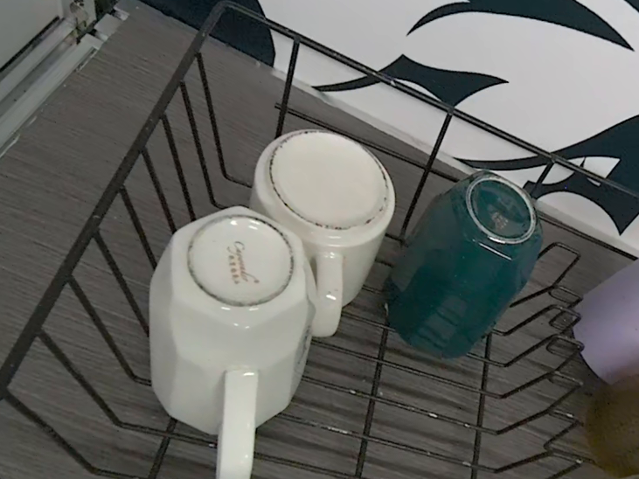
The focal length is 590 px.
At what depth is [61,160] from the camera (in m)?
0.465

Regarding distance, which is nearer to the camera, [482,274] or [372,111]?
[482,274]

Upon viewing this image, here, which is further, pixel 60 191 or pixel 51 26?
pixel 51 26

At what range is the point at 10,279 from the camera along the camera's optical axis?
411 mm

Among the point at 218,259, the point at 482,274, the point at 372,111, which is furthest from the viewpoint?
the point at 372,111

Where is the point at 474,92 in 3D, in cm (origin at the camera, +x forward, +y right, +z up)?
(53.0, 14.4, 12.6)

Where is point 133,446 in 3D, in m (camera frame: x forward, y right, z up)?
(0.363, -0.100, -0.111)

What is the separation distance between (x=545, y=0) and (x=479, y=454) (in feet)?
1.095

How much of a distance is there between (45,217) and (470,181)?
27.6cm

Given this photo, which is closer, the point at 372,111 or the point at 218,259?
the point at 218,259

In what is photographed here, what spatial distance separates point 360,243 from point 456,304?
7.0cm

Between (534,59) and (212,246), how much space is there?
1.114 feet

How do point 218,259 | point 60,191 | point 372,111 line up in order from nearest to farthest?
point 218,259 → point 60,191 → point 372,111

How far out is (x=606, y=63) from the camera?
465 mm

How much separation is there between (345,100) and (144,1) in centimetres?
18.7

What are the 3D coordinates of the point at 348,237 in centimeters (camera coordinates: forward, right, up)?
(33.8, 1.9, 0.1)

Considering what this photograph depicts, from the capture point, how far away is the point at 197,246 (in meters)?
0.282

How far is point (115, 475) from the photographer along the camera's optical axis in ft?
1.096

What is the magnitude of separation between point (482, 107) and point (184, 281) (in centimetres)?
36.0

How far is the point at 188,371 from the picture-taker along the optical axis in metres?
0.297

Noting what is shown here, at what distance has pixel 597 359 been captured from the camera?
1.358 feet

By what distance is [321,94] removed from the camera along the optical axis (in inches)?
22.86

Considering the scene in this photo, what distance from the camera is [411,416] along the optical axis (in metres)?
0.398
